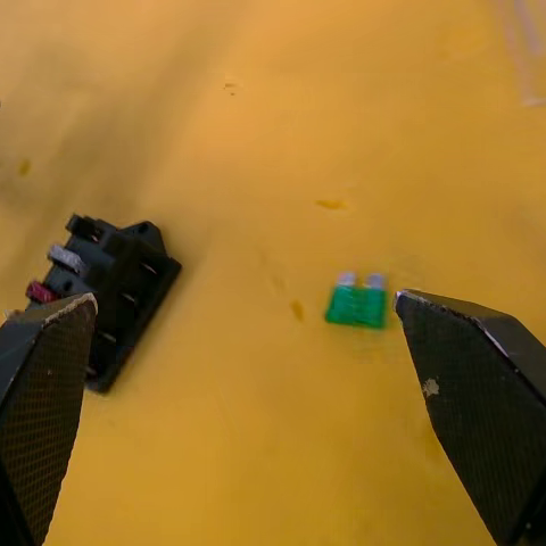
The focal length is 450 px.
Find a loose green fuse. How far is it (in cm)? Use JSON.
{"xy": [350, 303], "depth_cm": 14.5}
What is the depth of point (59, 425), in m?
0.078
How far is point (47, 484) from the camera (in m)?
0.071
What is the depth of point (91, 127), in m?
0.272
